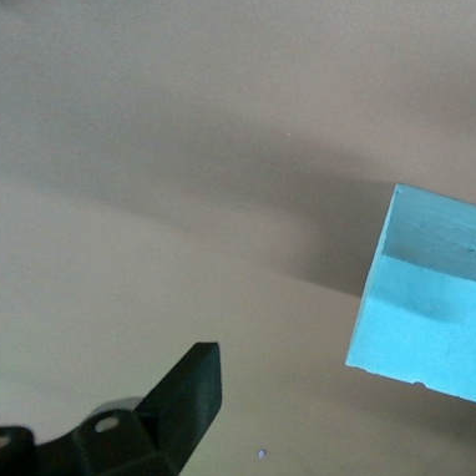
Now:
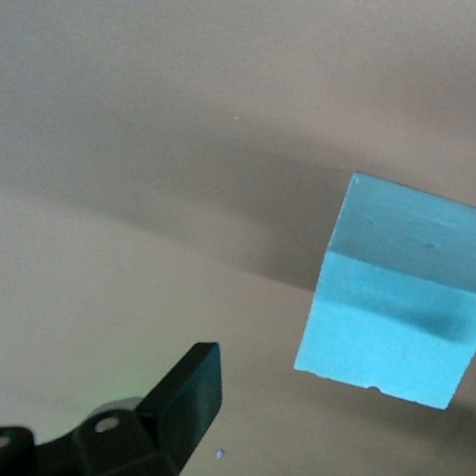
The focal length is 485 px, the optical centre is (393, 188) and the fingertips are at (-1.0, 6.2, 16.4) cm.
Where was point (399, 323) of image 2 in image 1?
[444, 321]
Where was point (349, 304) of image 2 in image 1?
[398, 303]
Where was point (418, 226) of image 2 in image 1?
[459, 232]
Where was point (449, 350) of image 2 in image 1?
out of view
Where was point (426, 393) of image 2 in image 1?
[469, 388]
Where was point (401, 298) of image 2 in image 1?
[448, 298]
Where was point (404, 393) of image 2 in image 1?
[448, 388]
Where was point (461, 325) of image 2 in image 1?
out of view
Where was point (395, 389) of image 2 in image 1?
[439, 384]
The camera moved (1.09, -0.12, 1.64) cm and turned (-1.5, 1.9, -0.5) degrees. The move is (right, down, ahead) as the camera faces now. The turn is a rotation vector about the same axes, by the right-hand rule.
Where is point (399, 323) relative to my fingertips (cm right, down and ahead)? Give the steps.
Same point in image 1: (444, 321)
Lens distortion: small
With the camera's turn undone = (444, 321) rotated by (1.5, -1.9, 0.5) degrees = (426, 307)
Shift in x = 426 - 399 = 27 px
Pixels from centre = 426 - 393 = 33 px
Depth = (focal length * move right - pixels from centre * move ahead) / shift = (485 * 1.09 - 33 * 1.64) / 27 = (528.65 - 54.12) / 27 = 474.53 / 27 = 17.6 cm
Right of the camera = (x - centre x) * depth / focal length = (399 - 393) * 17.6 / 485 = 0.2 cm
Down from the camera = (y - centre y) * depth / focal length = (323 - 188) * 17.6 / 485 = 4.9 cm
From the fingertips = (right, down, depth) - fingertips = (0.2, 4.9, 17.6) - (-1.0, 6.2, 16.4) = (1.2, -1.3, 1.2) cm
Between the fingers? maybe
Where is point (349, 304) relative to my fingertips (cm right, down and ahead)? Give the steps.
Same point in image 1: (398, 303)
Lens distortion: small
With the camera's turn undone = (398, 303) rotated by (1.5, -1.9, 0.5) degrees = (381, 290)
Shift in x = 381 - 349 = 32 px
Pixels from centre = 381 - 393 = -12 px
Depth = (focal length * move right - pixels from centre * move ahead) / shift = (485 * 1.09 - (-12) * 1.64) / 32 = (528.65 - (-19.68)) / 32 = 548.33 / 32 = 17.1 cm
Right of the camera = (x - centre x) * depth / focal length = (349 - 393) * 17.1 / 485 = -1.6 cm
Down from the camera = (y - centre y) * depth / focal length = (304 - 188) * 17.1 / 485 = 4.1 cm
From the fingertips = (right, down, depth) - fingertips = (-1.6, 4.1, 17.1) - (-1.0, 6.2, 16.4) = (-0.6, -2.1, 0.7) cm
Between the fingers? no
